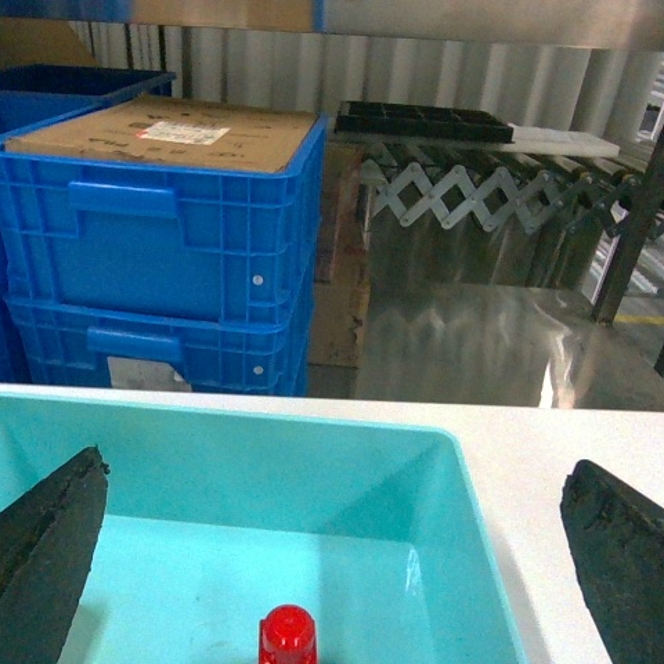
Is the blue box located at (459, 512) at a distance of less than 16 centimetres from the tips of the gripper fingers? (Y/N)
N
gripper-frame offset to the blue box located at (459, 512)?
8.8 centimetres to the right, then 16.7 centimetres down, then 14.8 centimetres forward
